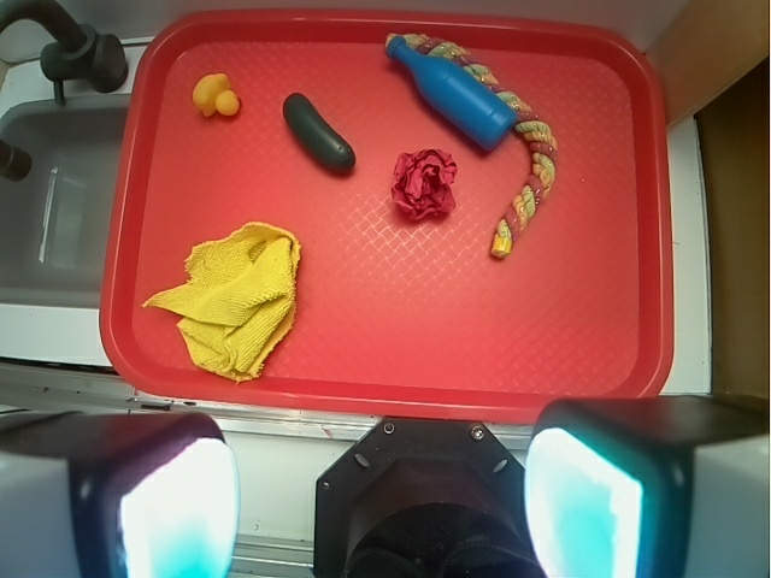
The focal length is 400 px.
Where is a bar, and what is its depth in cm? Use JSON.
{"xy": [317, 131], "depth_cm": 28.7}
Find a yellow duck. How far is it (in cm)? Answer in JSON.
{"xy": [216, 96], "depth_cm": 29.6}
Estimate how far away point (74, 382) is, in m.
0.302
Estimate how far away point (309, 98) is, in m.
0.309
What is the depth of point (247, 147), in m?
0.306
